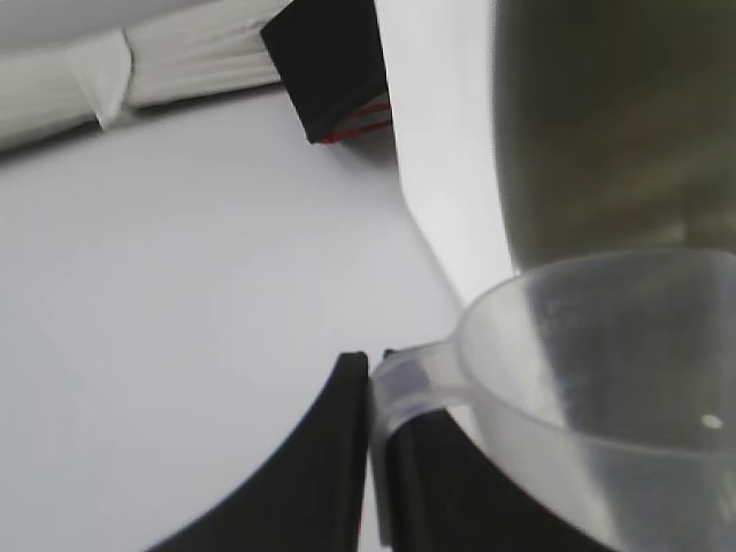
Pick the nearer of the spot at x=346, y=245 and the spot at x=8, y=165.

Out of the spot at x=346, y=245 and the spot at x=8, y=165, closest to the camera is the spot at x=346, y=245.

Estimate depth: the spot at x=349, y=221.

By my estimate, the spot at x=349, y=221 is 47.1 centimeters from the camera.

Does the camera see the spot at x=294, y=204 at a greater distance than the spot at x=495, y=506?

Yes

